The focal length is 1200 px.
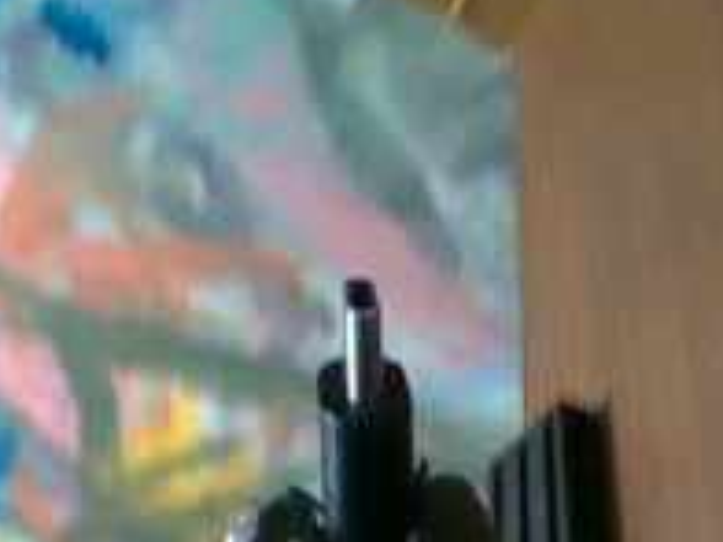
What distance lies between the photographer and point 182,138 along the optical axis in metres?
0.948

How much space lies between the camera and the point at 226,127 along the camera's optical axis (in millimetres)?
938

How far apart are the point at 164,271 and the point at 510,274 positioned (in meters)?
0.301

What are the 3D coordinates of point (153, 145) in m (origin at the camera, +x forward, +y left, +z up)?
(0.957, 0.168, 0.102)

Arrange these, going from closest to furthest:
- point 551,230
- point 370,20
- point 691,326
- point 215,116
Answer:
point 691,326 < point 551,230 < point 370,20 < point 215,116

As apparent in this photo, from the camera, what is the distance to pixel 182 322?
3.615 ft

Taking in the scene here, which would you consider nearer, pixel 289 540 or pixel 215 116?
pixel 289 540

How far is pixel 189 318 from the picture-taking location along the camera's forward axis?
3.610 feet

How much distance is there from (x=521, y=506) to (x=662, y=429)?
7.7 cm

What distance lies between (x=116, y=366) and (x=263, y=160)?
31.0 cm

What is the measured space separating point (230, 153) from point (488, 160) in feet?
0.674

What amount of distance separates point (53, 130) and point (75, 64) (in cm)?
7.3

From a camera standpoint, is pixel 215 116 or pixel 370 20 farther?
pixel 215 116

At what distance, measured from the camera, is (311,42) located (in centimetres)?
87.5

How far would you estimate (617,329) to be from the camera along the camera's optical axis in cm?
54.7

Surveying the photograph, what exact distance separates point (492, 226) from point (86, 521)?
63.0 centimetres

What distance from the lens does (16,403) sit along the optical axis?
3.982ft

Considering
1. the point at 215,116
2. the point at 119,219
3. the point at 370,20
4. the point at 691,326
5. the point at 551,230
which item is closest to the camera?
the point at 691,326

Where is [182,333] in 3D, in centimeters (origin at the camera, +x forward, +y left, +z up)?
(111.4, 16.5, -5.6)

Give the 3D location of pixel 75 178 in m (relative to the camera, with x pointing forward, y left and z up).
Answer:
(0.991, 0.238, 0.078)

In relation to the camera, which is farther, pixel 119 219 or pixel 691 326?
pixel 119 219

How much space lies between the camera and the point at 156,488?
4.228ft

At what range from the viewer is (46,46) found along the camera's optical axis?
89.8cm
